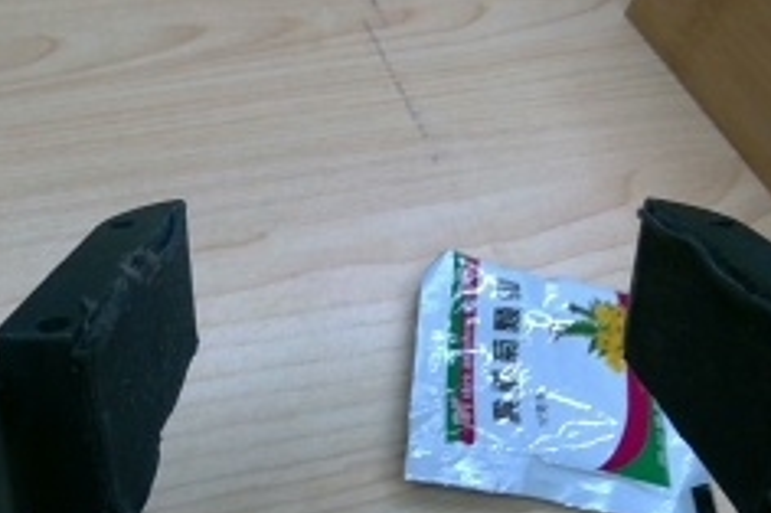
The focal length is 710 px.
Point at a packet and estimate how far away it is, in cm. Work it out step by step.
Pixel: (540, 423)
Endpoints: (550, 499), (588, 286)
Apparent span = √((588 - 550)² + (499 - 286)²) = 216 px
True span ≈ 6.1 cm
Depth = focal length · true span / apparent span = 710 · 6.1 / 216 = 20.1 cm
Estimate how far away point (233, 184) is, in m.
0.218
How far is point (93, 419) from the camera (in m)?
0.074
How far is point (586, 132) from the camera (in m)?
0.260
